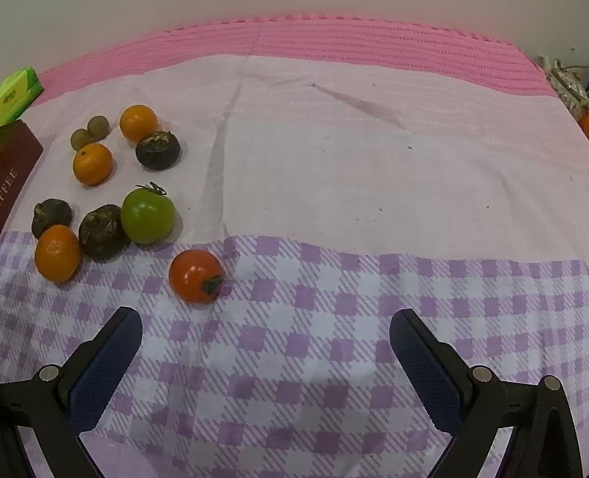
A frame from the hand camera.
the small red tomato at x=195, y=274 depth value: 14.7 cm
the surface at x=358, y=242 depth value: 17.8 cm
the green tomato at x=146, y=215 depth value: 16.2 cm
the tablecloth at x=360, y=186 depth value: 19.7 cm
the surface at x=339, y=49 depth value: 30.4 cm
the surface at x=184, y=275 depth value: 14.7 cm
